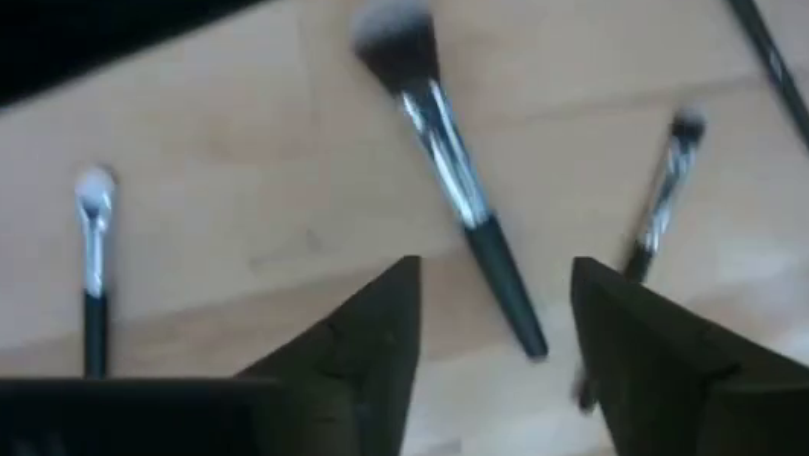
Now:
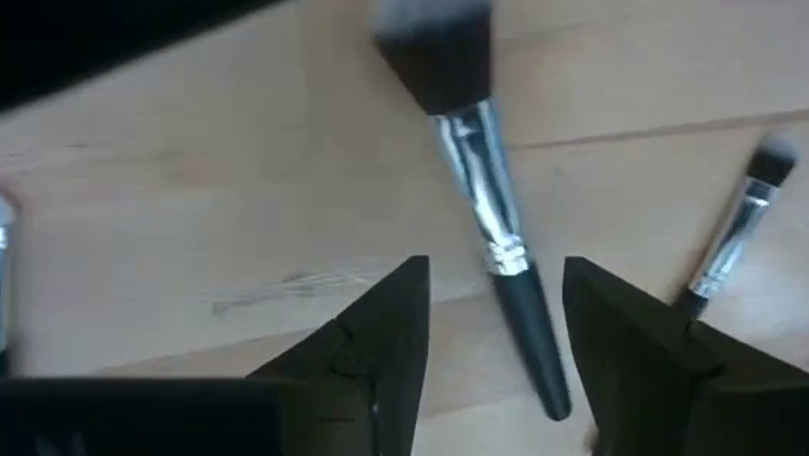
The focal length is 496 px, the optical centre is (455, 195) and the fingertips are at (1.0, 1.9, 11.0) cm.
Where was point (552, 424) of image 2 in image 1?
[534, 368]
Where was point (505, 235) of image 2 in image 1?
[466, 195]
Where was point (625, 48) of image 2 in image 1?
[544, 42]
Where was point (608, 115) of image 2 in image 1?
[542, 96]
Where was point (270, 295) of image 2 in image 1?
[291, 249]
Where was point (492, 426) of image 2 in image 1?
[481, 371]
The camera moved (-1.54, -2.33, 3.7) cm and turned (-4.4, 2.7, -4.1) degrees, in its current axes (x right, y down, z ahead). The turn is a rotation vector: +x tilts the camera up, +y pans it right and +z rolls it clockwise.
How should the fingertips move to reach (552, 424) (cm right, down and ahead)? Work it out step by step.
Same point in image 1: (534, 368)
Lens distortion: small
Without the rotation = (534, 368) rotated by (4.4, -2.7, 4.1) degrees = (498, 330)
Shift in y = 330 - 424 = -94 px
Pixels from centre = 330 - 195 = 135 px
Depth = (focal length × move down - pixels from centre × move ahead) / shift = (496 × (-2.33) - 135 × 3.7) / (-94) = (-1155.68 - 499.5) / (-94) = -1655.18 / (-94) = 17.6 cm
Right of the camera = (x - centre x) × depth / focal length = (552 - 455) × 17.6 / 496 = 3.4 cm
Down from the camera = (y - centre y) × depth / focal length = (424 - 195) × 17.6 / 496 = 8.1 cm
From the fingertips = (right, down, depth) - fingertips = (3.4, 8.1, 17.6) - (1.0, 1.9, 11.0) = (2.4, 6.2, 6.6) cm
Between the fingers? no
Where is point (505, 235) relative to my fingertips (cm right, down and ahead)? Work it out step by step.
Same point in image 1: (466, 195)
Lens distortion: small
Without the rotation = (466, 195) rotated by (4.4, -2.7, 4.1) degrees = (444, 157)
Shift in y = 157 - 235 = -78 px
Pixels from centre = 157 - 195 = -38 px
Depth = (focal length × move down - pixels from centre × move ahead) / shift = (496 × (-2.33) - (-38) × 3.7) / (-78) = (-1155.68 - (-140.6)) / (-78) = -1015.08 / (-78) = 13.0 cm
Right of the camera = (x - centre x) × depth / focal length = (505 - 455) × 13.0 / 496 = 1.3 cm
Down from the camera = (y - centre y) × depth / focal length = (235 - 195) × 13.0 / 496 = 1.0 cm
From the fingertips = (right, down, depth) - fingertips = (1.3, 1.0, 13.0) - (1.0, 1.9, 11.0) = (0.3, -0.9, 2.0) cm
Between the fingers? no
